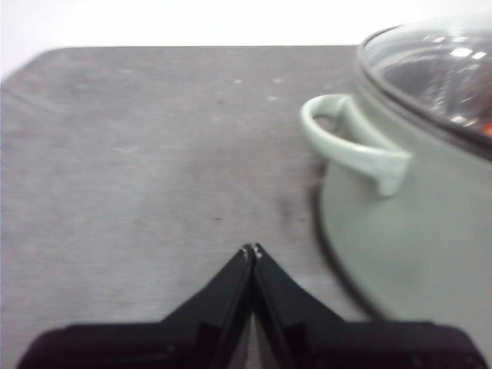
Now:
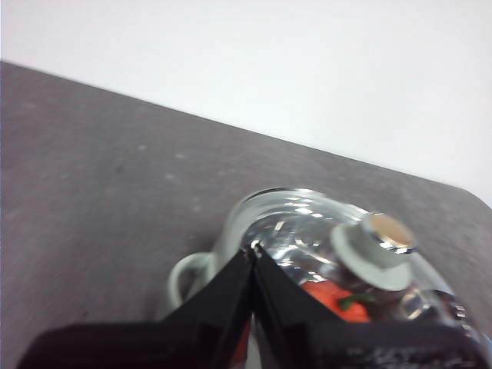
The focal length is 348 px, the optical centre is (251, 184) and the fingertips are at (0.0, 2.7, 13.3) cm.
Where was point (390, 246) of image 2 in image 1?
out of view
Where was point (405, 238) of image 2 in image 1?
out of view
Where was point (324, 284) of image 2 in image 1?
out of view
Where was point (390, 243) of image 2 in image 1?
out of view
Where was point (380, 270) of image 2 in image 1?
out of view
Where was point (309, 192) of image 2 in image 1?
[452, 25]
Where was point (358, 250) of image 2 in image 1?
out of view
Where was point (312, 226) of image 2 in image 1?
[475, 71]
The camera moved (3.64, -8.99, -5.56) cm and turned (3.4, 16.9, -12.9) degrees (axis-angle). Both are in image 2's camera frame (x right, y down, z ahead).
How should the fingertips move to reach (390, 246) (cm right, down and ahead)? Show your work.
Match in image 1: out of view, so can't triangulate
Estimated depth ≈ 26.2 cm
Right of the camera = (x − centre x) × depth ÷ focal length = (390 − 251) × 26.2 ÷ 348 = 10.5 cm
Down from the camera = (y − centre y) × depth ÷ focal length = (246 − 184) × 26.2 ÷ 348 = 4.7 cm
From the fingertips = (right, down, depth) − fingertips = (10.5, 4.7, 26.2) − (0.0, 2.7, 13.3) = (10.5, 2.0, 12.9) cm
Between the fingers? no
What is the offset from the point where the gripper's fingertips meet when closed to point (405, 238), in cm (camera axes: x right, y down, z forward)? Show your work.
Match in image 1: out of view, so can't triangulate
Estimated depth ≈ 27.4 cm
Right of the camera = (x − centre x) × depth ÷ focal length = (405 − 251) × 27.4 ÷ 348 = 12.1 cm
Down from the camera = (y − centre y) × depth ÷ focal length = (238 − 184) × 27.4 ÷ 348 = 4.3 cm
From the fingertips = (right, down, depth) − fingertips = (12.1, 4.3, 27.4) − (0.0, 2.7, 13.3) = (12.1, 1.6, 14.1) cm
Between the fingers? no
